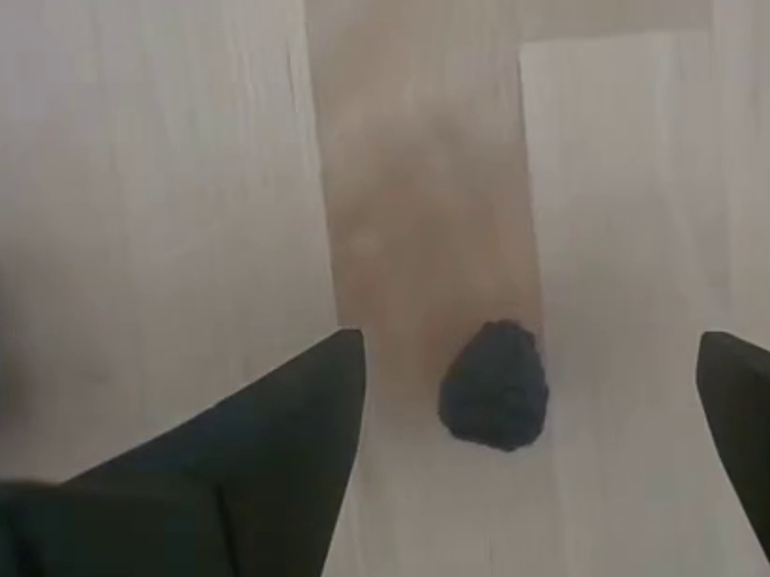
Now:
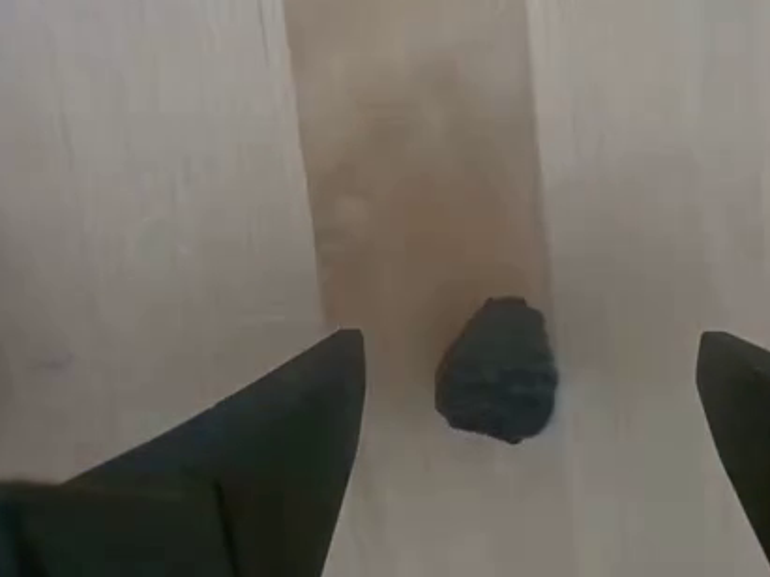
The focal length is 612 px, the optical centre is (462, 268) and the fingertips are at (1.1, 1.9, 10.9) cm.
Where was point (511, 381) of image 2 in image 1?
[506, 394]
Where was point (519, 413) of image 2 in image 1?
[514, 423]
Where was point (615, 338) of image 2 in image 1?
[601, 355]
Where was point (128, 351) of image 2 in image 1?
[162, 364]
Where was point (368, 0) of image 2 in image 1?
[384, 61]
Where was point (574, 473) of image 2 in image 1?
[566, 480]
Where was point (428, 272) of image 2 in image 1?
[432, 297]
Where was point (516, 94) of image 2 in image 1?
[511, 144]
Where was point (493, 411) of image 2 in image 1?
[491, 422]
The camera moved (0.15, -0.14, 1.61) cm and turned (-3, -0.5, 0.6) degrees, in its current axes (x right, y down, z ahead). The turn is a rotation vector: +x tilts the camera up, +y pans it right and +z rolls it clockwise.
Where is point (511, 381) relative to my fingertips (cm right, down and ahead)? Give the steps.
Match in image 1: (506, 394)
Lens distortion: small
Without the rotation = (506, 394) rotated by (3, 0.5, -0.6) degrees = (512, 361)
Shift in y = 361 − 381 = -20 px
Pixels from centre = 361 − 268 = 93 px
Depth = (focal length × move down − pixels from centre × move ahead) ÷ shift = (612 × (-0.14) − 93 × 1.61) ÷ (-20) = (-85.68 − 149.73) ÷ (-20) = -235.41 ÷ (-20) = 11.8 cm
Right of the camera = (x − centre x) × depth ÷ focal length = (511 − 462) × 11.8 ÷ 612 = 0.9 cm
Down from the camera = (y − centre y) × depth ÷ focal length = (381 − 268) × 11.8 ÷ 612 = 2.2 cm
From the fingertips = (right, down, depth) − fingertips = (0.9, 2.2, 11.8) − (1.1, 1.9, 10.9) = (-0.2, 0.3, 0.9) cm
If I closed now, would that point be between the fingertips? maybe
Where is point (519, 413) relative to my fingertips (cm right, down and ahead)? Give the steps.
Match in image 1: (514, 423)
Lens distortion: small
Without the rotation = (514, 423) rotated by (3, 0.5, -0.6) degrees = (520, 389)
Shift in y = 389 − 413 = -24 px
Pixels from centre = 389 − 268 = 121 px
Depth = (focal length × move down − pixels from centre × move ahead) ÷ shift = (612 × (-0.14) − 121 × 1.61) ÷ (-24) = (-85.68 − 194.81) ÷ (-24) = -280.49 ÷ (-24) = 11.7 cm
Right of the camera = (x − centre x) × depth ÷ focal length = (519 − 462) × 11.7 ÷ 612 = 1.1 cm
Down from the camera = (y − centre y) × depth ÷ focal length = (413 − 268) × 11.7 ÷ 612 = 2.8 cm
From the fingertips = (right, down, depth) − fingertips = (1.1, 2.8, 11.7) − (1.1, 1.9, 10.9) = (0.0, 0.9, 0.8) cm
If I closed now, would that point be between the fingertips? maybe
